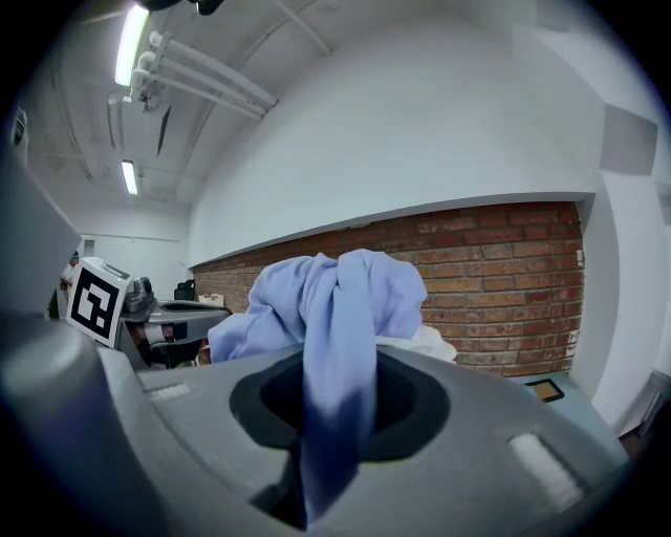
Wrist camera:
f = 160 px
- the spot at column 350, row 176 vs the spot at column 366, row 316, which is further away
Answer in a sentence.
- The spot at column 350, row 176 is deeper.
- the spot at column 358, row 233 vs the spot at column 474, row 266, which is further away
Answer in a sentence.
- The spot at column 358, row 233 is deeper.
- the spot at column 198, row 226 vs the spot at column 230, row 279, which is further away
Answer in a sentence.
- The spot at column 198, row 226 is deeper.
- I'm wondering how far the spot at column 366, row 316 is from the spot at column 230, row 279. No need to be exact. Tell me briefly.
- About 198 centimetres.
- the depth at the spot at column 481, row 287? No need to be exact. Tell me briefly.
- Looks like 46 centimetres.
